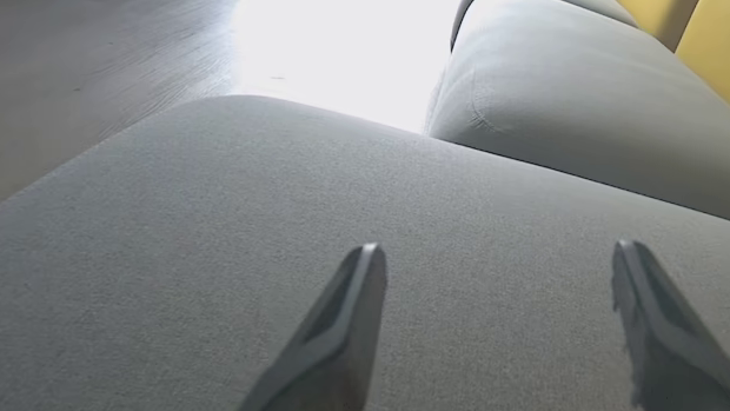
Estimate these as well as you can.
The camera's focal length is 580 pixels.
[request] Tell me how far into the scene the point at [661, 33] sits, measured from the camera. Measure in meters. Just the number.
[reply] 1.543
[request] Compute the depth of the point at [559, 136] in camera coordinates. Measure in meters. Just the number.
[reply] 0.669
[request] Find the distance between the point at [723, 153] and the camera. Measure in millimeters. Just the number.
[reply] 694
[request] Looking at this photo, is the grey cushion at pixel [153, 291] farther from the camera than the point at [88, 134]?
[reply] no
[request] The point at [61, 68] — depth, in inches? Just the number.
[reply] 50.8
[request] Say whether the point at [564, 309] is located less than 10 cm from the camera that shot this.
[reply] no
